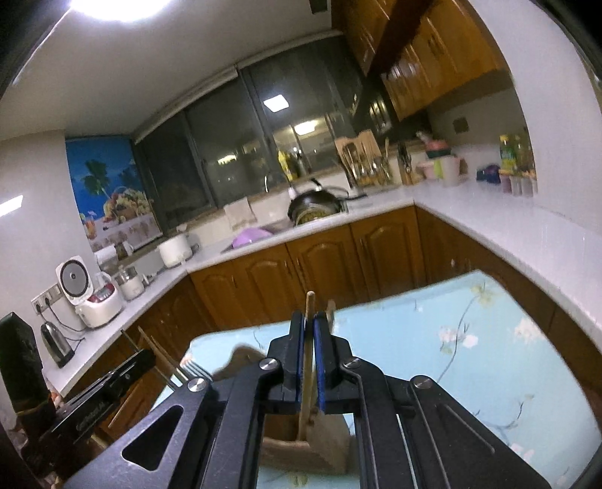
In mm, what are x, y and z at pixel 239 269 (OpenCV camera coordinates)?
(-390, 70, 1322)

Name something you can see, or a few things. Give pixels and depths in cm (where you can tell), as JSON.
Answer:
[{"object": "kettle", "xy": [56, 344]}, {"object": "wooden chopstick", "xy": [309, 338]}, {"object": "rice cooker", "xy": [94, 293]}, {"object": "wooden holder", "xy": [301, 451], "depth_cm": 16.2}, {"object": "fork", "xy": [193, 370]}]

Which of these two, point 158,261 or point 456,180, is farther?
point 158,261

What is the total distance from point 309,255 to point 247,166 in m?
1.050

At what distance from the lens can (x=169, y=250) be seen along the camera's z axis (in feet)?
5.066

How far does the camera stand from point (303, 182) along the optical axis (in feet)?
5.135

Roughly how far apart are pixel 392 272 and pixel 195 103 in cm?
213.6

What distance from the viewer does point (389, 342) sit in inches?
14.63

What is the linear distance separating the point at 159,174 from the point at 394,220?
2.133 m

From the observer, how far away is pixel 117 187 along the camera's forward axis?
1506 mm

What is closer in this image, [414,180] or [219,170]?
[414,180]

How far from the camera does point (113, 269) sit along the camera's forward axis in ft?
4.109

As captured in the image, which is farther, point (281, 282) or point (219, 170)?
point (219, 170)

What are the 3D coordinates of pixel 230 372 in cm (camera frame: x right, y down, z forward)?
(-8.3, 12.7, 22.4)

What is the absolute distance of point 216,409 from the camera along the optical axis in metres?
0.061

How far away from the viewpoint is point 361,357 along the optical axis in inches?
14.44

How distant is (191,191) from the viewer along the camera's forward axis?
1900 mm

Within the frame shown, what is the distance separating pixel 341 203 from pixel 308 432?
49.75 inches
